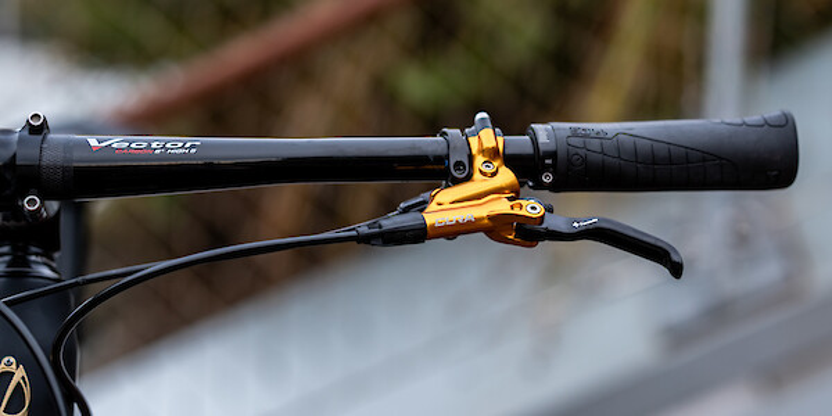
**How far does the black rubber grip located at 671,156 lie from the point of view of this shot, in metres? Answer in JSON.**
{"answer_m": 0.763}

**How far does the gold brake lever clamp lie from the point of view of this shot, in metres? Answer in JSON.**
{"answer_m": 0.735}

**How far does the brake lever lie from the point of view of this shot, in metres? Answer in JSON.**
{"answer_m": 0.738}

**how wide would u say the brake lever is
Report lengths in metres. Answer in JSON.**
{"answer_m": 0.013}

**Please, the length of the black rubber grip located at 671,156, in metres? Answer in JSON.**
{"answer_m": 0.130}

